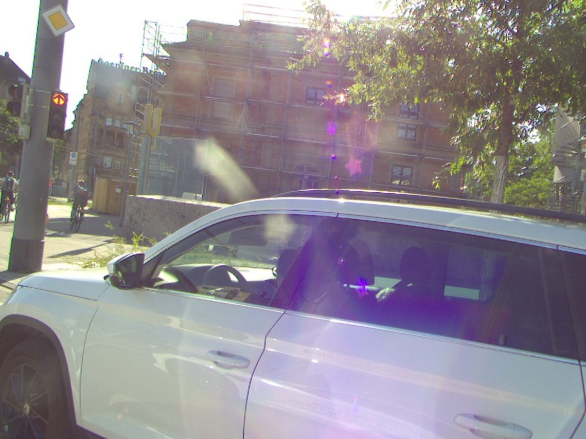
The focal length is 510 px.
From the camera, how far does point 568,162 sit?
1142 inches

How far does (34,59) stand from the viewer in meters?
9.41

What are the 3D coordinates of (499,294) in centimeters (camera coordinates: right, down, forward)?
(73, 25, 172)

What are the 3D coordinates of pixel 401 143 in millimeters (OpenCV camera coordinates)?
(7116, -4771, 32712)

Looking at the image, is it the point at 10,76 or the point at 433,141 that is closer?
the point at 433,141

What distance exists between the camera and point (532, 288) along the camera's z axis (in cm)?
169

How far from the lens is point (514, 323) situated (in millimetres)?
2869

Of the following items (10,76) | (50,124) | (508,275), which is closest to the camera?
(508,275)

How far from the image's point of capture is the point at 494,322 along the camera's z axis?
2.98m

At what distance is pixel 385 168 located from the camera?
108 ft

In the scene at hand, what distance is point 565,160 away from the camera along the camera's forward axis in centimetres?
2875

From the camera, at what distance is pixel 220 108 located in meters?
34.4

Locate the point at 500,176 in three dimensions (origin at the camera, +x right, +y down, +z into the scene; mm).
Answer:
(1943, -394, 4600)

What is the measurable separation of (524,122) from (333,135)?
2704 centimetres

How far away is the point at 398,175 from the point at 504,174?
34.0 m

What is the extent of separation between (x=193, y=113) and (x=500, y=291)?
34.2 metres

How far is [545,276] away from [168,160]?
2483cm

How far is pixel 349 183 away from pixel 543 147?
2704cm

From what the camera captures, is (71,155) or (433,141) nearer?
(433,141)

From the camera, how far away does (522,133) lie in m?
5.30

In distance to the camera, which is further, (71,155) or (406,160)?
(71,155)

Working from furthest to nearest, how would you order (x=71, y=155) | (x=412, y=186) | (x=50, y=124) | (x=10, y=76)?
(x=10, y=76) → (x=71, y=155) → (x=412, y=186) → (x=50, y=124)

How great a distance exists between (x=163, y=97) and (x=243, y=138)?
6.37 metres
